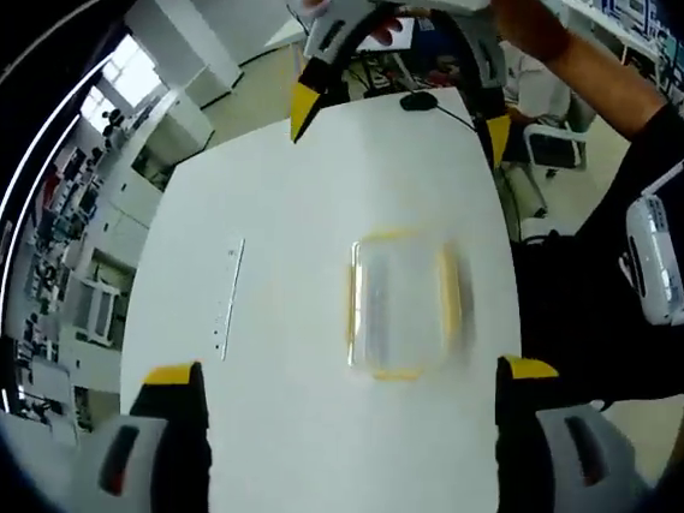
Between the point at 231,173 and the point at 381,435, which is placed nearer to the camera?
the point at 381,435

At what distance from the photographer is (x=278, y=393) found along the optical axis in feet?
1.381

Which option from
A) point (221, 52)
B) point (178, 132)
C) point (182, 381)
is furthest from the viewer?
point (221, 52)

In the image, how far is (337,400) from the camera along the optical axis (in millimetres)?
383

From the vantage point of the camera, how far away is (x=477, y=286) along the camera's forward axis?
14.74 inches

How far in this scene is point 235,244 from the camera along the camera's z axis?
602 millimetres

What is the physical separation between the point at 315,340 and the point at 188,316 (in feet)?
1.268

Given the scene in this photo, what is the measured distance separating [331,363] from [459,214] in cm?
35.5

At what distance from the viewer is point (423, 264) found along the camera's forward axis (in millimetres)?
423

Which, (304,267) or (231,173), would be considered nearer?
(304,267)

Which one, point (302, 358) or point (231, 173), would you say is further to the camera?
point (231, 173)

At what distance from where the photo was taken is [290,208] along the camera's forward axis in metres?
0.580

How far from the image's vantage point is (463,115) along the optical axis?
51.5cm

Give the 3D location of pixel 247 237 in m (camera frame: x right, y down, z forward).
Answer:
(-0.235, -0.046, 0.597)

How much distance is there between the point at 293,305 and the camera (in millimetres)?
480

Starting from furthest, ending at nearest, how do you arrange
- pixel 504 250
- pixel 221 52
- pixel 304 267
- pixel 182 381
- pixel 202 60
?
pixel 221 52, pixel 202 60, pixel 304 267, pixel 504 250, pixel 182 381

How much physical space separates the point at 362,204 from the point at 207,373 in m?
0.524

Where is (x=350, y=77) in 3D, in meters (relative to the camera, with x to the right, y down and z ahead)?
(0.076, -1.839, 2.140)

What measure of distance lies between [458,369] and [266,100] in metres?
3.038

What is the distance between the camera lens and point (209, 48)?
8.269 feet

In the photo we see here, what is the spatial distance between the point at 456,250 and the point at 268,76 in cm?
365.5

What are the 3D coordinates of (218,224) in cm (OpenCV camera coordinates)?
(-35.4, -9.0, 66.0)

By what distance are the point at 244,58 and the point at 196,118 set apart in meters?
2.322
